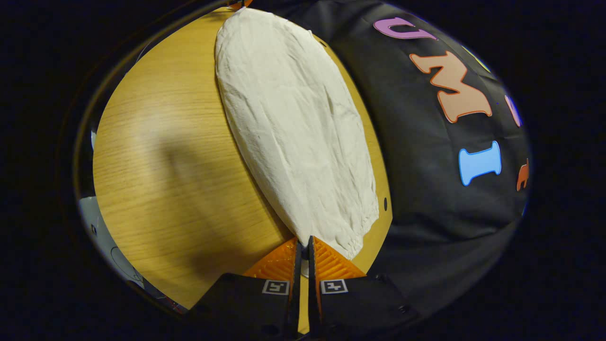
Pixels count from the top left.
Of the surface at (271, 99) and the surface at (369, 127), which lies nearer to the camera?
The surface at (271, 99).

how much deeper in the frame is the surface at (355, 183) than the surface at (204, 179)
Approximately 0.175 m.

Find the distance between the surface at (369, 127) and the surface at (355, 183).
Approximately 0.332 m.

